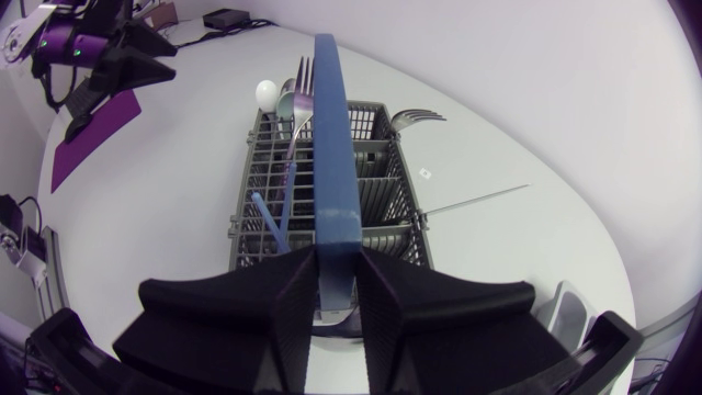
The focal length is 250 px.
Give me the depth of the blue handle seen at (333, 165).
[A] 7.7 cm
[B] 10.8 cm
B

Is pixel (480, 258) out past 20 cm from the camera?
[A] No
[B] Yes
B

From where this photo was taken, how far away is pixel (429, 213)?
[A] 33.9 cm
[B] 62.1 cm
A

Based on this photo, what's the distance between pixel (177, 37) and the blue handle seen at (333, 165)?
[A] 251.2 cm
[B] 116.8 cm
B

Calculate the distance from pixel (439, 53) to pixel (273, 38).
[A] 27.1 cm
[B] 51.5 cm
B

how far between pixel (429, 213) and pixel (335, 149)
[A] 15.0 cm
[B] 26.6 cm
B

